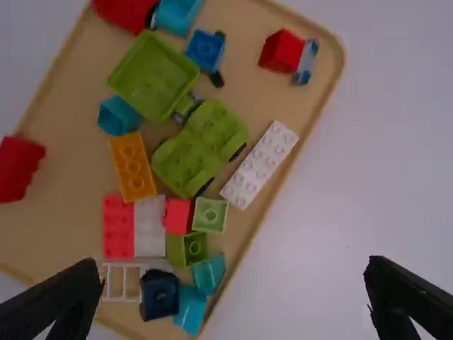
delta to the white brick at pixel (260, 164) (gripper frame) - Right: 1.1 in, down: 1.8 in and forward: 7.5 in.
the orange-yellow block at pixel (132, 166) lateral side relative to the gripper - Left.
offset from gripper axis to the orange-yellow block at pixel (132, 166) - Left: 3.9 in and down: 1.6 in.
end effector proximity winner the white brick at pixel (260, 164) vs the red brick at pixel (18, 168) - The white brick.
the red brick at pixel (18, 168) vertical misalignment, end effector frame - Down: 1.6 in.
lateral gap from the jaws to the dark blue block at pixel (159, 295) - Left: 2.6 in.
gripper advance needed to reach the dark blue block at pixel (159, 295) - 4.0 in.
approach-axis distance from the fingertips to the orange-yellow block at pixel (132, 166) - 6.9 in.
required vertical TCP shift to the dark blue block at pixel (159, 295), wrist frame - Down: 5.2 in.
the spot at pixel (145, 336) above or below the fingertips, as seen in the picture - Below.
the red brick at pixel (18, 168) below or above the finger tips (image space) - Above.
